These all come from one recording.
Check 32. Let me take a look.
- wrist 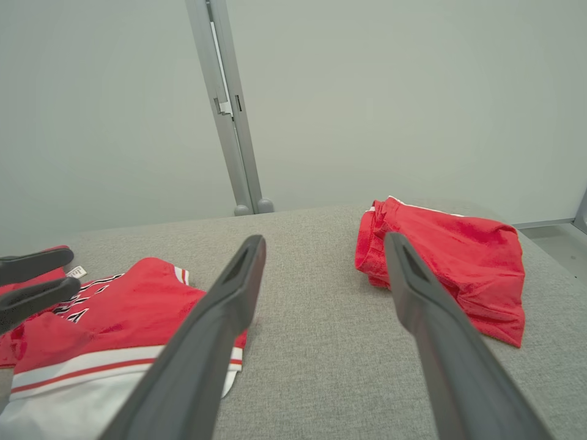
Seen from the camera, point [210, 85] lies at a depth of 64cm.
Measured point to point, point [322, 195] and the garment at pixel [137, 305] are 59cm apart.
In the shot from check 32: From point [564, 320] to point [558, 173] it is 70cm.
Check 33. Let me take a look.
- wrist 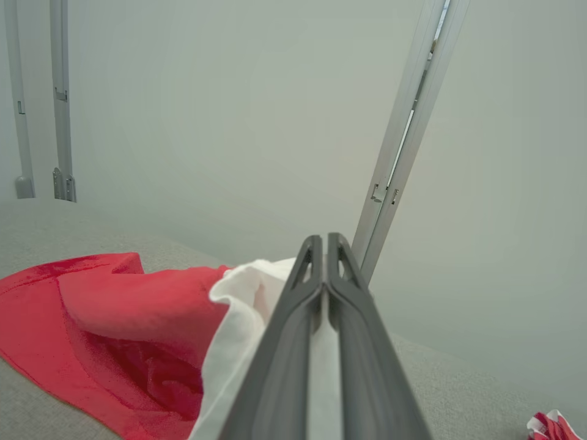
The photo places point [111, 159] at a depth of 91cm.
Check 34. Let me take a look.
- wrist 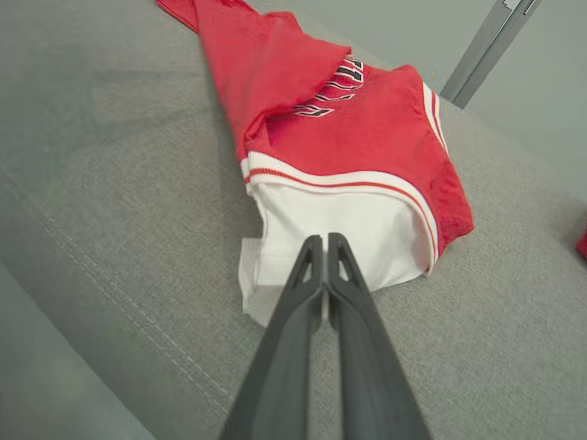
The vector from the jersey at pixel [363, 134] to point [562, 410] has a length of 21cm.
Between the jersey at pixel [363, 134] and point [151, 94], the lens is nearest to the jersey at pixel [363, 134].
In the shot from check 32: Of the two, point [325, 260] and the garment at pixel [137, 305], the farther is point [325, 260].
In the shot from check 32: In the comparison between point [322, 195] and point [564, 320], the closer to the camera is point [564, 320].
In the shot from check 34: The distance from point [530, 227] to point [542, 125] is 50cm.
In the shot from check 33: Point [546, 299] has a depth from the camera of 55cm.
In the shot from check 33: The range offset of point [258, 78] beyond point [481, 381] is 29cm.
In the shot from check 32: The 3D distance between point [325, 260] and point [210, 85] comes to 49cm.
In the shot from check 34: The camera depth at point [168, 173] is 22cm.
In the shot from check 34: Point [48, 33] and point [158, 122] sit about 18cm from each other.
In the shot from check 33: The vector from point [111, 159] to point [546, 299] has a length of 114cm.
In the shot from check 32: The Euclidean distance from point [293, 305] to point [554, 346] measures 22cm.
